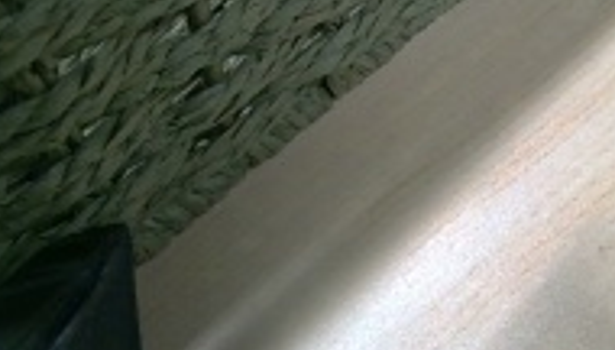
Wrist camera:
the surface at [370, 163] depth estimate = 109 millimeters
direct distance the surface at [415, 251]–the surface at [548, 257] = 21 millimeters
the surface at [415, 251] camera depth = 110 millimeters
the surface at [529, 89] distance from viewpoint = 127 millimeters
camera depth of the surface at [548, 257] = 108 millimeters
true distance the surface at [380, 335] to the surface at [529, 89] = 55 millimeters
lens-to-surface at [493, 260] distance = 108 millimeters
